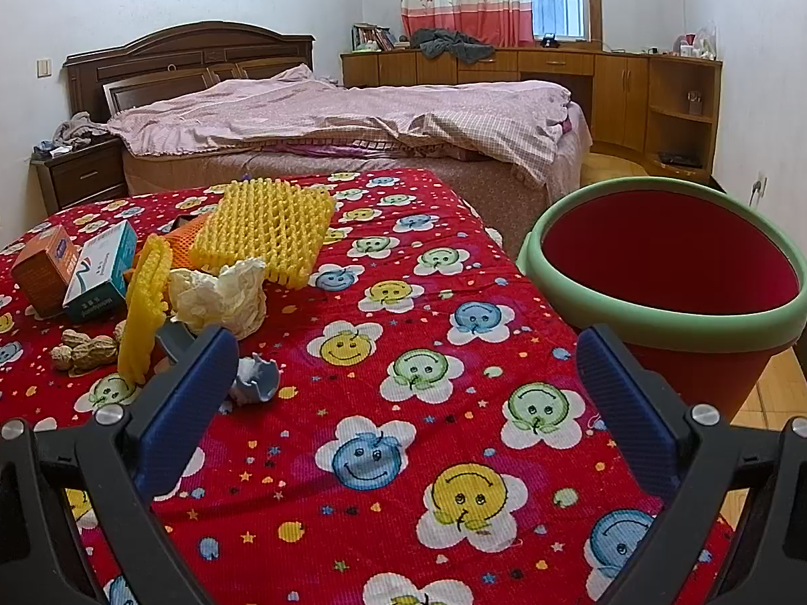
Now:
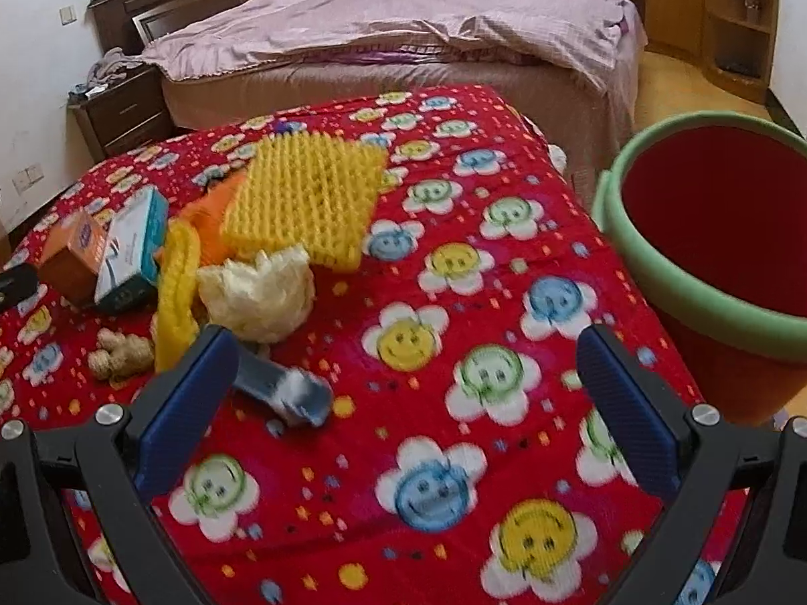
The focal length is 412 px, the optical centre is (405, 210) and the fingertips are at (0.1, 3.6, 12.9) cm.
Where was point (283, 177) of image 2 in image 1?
[247, 211]
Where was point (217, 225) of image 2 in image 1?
[187, 246]
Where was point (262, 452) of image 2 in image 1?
[211, 427]
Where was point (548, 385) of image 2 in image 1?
[471, 377]
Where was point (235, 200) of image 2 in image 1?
[205, 226]
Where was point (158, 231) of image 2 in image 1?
[128, 255]
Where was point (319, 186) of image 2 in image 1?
[277, 220]
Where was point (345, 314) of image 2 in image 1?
[293, 327]
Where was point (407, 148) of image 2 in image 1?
[353, 213]
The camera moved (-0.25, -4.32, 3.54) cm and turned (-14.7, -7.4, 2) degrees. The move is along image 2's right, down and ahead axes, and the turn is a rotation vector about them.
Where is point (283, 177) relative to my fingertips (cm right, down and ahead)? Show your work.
Match in image 1: (247, 211)
Lens distortion: small
With the camera's turn undone = (247, 211) rotated by (14.7, 7.4, -2) degrees = (300, 110)
Disparity in y = 110 − 177 = -67 px
Pixels from centre = 110 − 210 = -100 px
Depth = (focal length × move down − pixels from centre × move ahead) / disparity = (412 × (-4.32) − (-100) × 3.54) / (-67) = (-1779.84 − (-354)) / (-67) = -1425.84 / (-67) = 21.3 cm
Right of the camera ≈ -6.5 cm
Down from the camera ≈ -1.8 cm
From the fingertips = (right, down, depth) − fingertips = (-6.5, -1.8, 21.3) − (0.1, 3.6, 12.9) = (-6.6, -5.4, 8.4) cm
Between the fingers? no
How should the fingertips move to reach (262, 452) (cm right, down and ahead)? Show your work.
Match in image 1: (211, 427)
Lens distortion: significant, but it mostly cancels in the depth
With the camera's turn undone = (211, 427) rotated by (14.7, 7.4, -2) degrees = (292, 304)
Disparity in y = 304 − 452 = -148 px
Pixels from centre = 304 − 210 = 94 px
Depth = (focal length × move down − pixels from centre × move ahead) / disparity = (412 × (-4.32) − 94 × 3.54) / (-148) = (-1779.84 − 332.76) / (-148) = -2112.6 / (-148) = 14.3 cm
Right of the camera ≈ -6.0 cm
Down from the camera ≈ 10.1 cm
From the fingertips = (right, down, depth) − fingertips = (-6.0, 10.1, 14.3) − (0.1, 3.6, 12.9) = (-6.1, 6.5, 1.4) cm
Between the fingers? no
